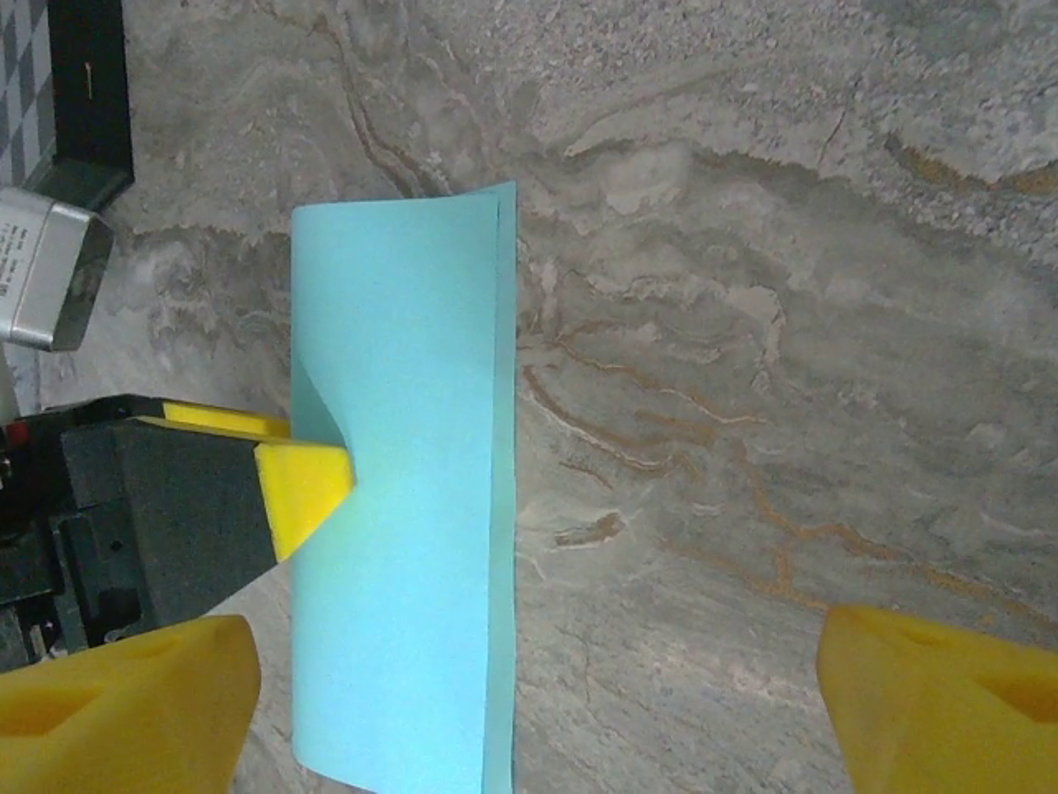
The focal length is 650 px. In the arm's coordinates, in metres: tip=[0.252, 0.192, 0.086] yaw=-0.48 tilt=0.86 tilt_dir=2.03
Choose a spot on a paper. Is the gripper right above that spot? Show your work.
Paper: pixel (402, 368)
Where the gripper would land: (752, 557)
Offset right in the picture ≈ -0.110 m
Offset up in the picture ≈ 0.049 m
Picture right, in the arm's axes = (cos(yaw), sin(yaw)) = (cos(-0.48), sin(-0.48)) = (0.887, -0.462)
Picture up, in the arm's axes = (-sin(yaw), cos(yaw)) = (0.462, 0.887)
Move = offset right × picture right + offset up × picture up = -0.110 × (0.887, -0.462) + 0.049 × (0.462, 0.887) = (-0.075, 0.094) m
Target = tip + move = (0.252, 0.192) + (-0.075, 0.094) = (0.177, 0.286) m
Distance to move = √((-0.075)² + 0.094²) = 0.120 m
Lined up (within 0.02 m)? 0.120 ≥ 0.02, so no
